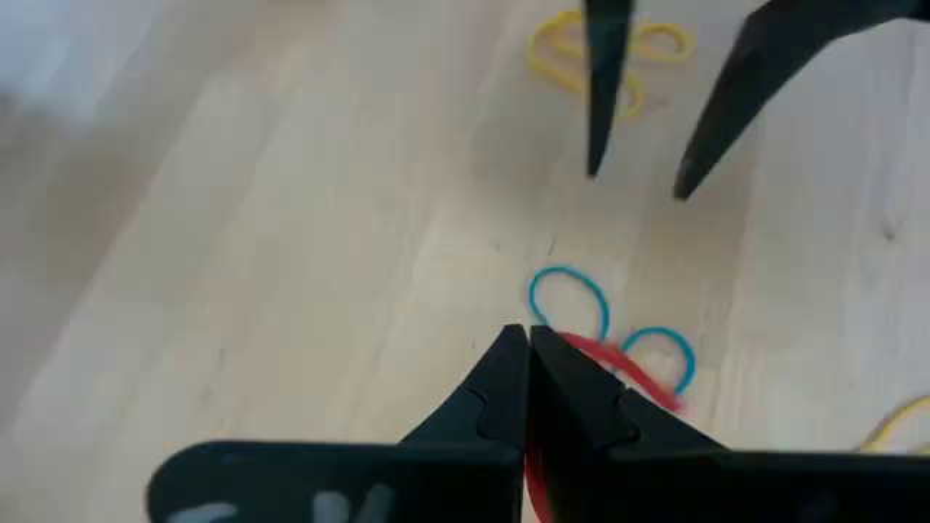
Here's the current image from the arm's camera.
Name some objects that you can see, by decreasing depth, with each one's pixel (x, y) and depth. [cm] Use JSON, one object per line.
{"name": "blue rubber band", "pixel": [688, 352], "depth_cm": 20.1}
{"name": "yellow rubber band", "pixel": [882, 433], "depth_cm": 19.0}

